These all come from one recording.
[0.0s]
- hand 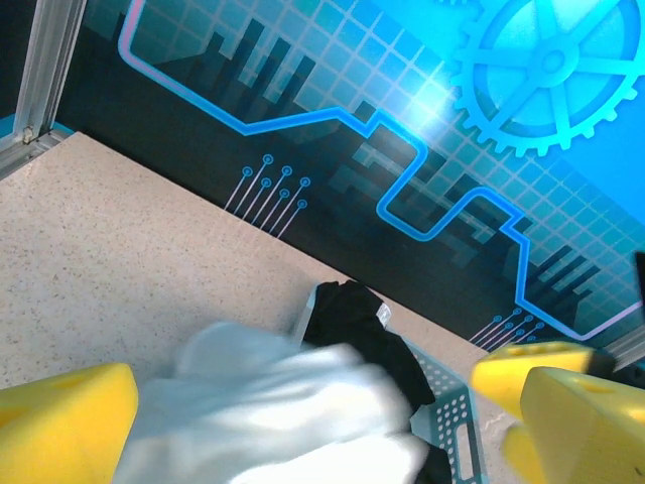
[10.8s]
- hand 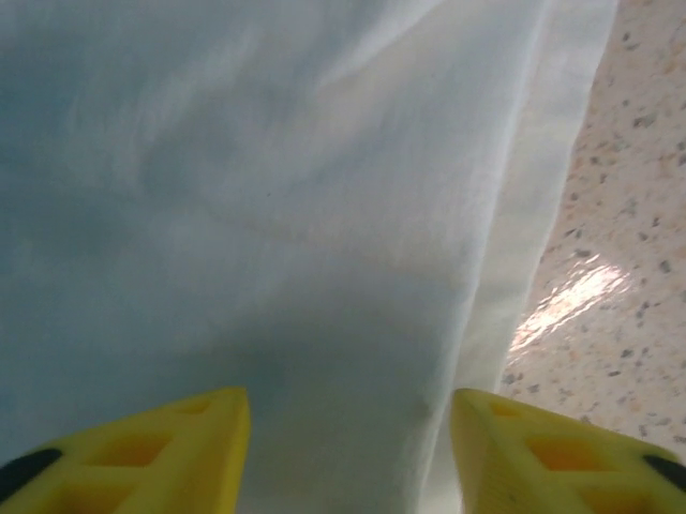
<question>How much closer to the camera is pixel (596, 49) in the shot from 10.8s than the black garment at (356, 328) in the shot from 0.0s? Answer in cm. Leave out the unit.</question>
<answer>39.0</answer>
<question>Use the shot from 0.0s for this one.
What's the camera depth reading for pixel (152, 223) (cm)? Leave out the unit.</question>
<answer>57.3</answer>
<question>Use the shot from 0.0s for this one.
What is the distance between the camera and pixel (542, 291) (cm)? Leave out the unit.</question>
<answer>80.0</answer>
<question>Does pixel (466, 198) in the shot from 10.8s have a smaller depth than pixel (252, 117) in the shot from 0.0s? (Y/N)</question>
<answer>Y</answer>
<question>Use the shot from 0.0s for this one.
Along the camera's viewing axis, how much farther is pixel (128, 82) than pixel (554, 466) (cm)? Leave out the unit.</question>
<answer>50.5</answer>
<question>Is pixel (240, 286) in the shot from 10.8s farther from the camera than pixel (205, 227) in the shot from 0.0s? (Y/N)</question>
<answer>N</answer>
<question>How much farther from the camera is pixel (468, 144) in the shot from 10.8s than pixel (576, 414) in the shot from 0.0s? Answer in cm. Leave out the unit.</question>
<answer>3.0</answer>
